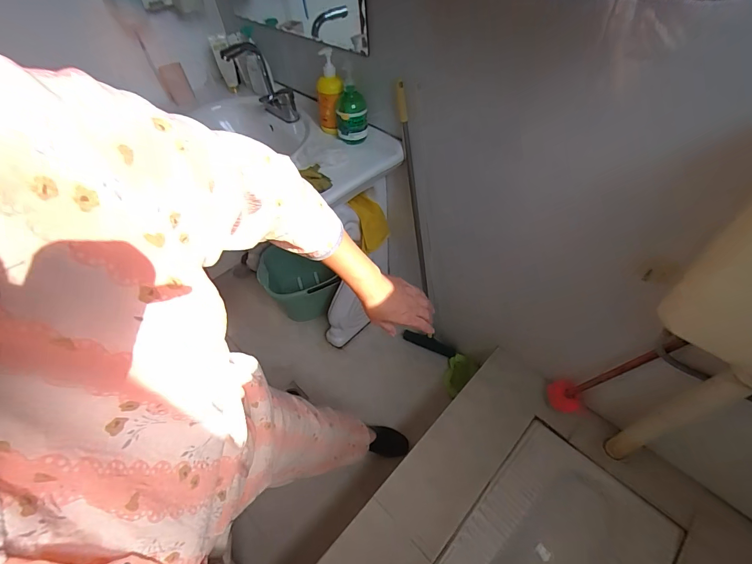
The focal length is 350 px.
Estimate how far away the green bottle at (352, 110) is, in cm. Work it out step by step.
Edge pixels: (347, 67), (351, 144)
True span: about 19.9 cm
Apparent span = sqrt((351 - 347)^2 + (144 - 67)^2) = 77 px
Depth = focal length * true span / apparent span = 350 * 19.9 / 77 = 90.5 cm
